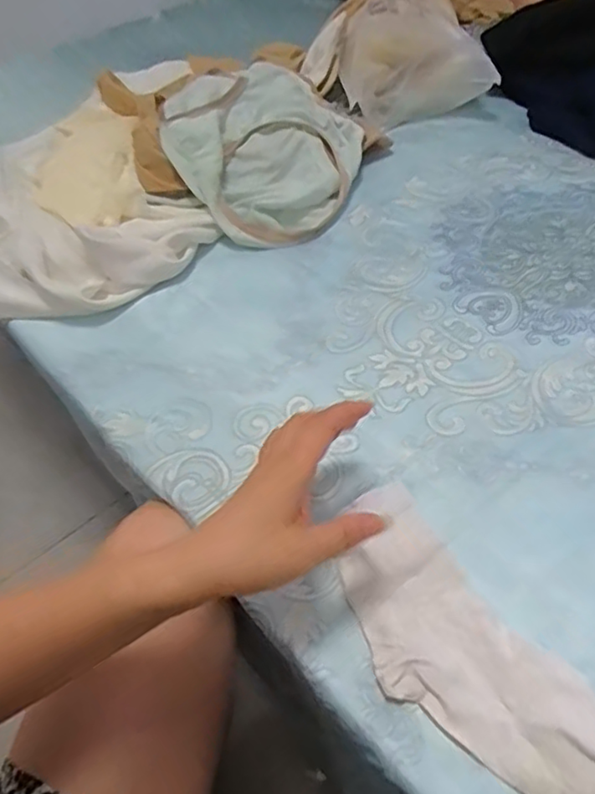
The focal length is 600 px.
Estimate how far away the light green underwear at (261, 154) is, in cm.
67.9
